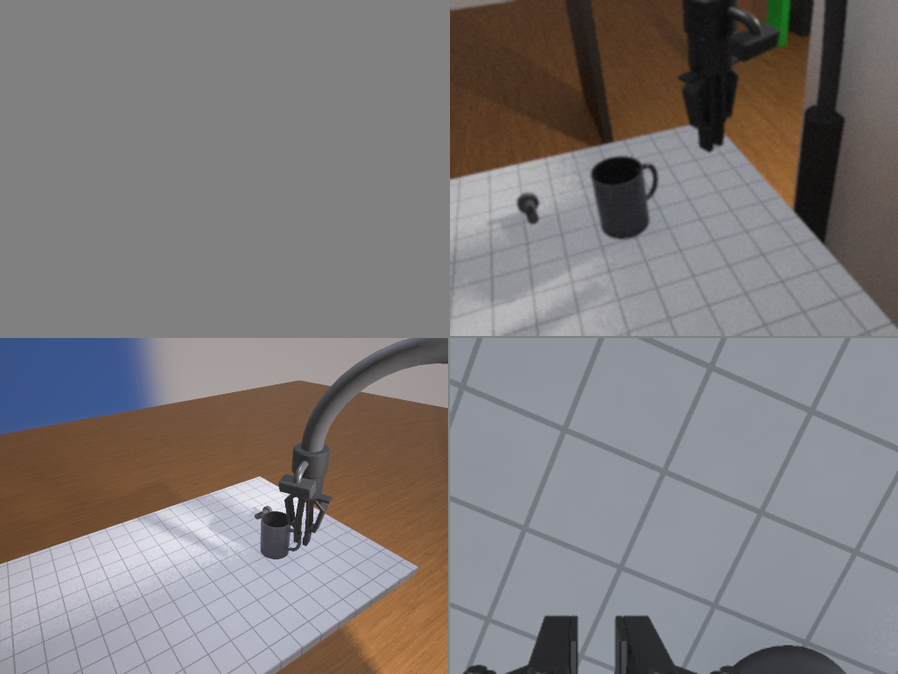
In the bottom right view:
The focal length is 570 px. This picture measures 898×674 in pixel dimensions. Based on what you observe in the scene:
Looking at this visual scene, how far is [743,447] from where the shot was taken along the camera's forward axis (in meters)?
0.32

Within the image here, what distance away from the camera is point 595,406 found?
11.98 inches

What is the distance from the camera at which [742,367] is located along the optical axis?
314 mm

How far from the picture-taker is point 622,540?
317mm

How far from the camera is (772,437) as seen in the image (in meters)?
0.32

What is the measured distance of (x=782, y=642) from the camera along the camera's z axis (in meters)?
0.34

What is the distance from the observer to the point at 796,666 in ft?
1.03
